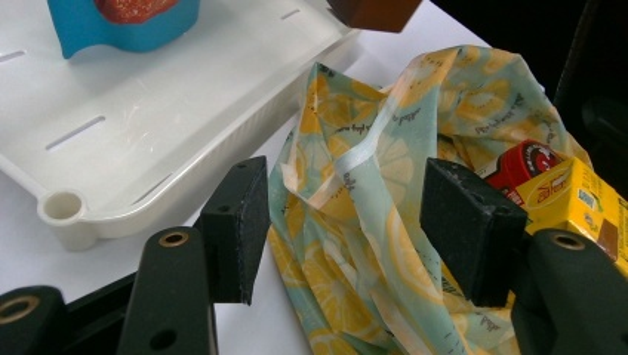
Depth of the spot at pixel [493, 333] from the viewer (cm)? 17.8 centimeters from the camera.
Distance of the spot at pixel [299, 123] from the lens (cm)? Its depth is about 20.4 centimeters.
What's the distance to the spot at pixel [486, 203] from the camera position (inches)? Its depth is about 2.8 inches.
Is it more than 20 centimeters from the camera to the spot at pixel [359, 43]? Yes.
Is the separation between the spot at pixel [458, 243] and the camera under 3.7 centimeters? No.
